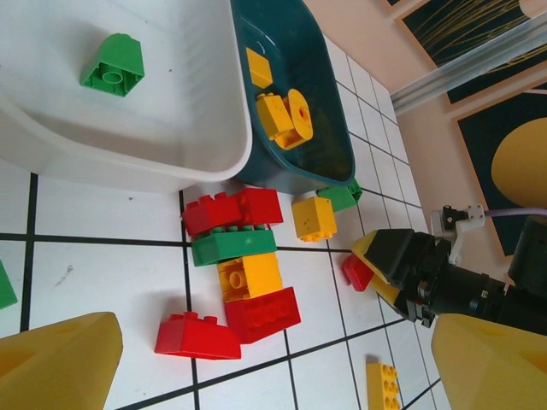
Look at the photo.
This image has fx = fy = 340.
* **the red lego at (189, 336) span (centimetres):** 5
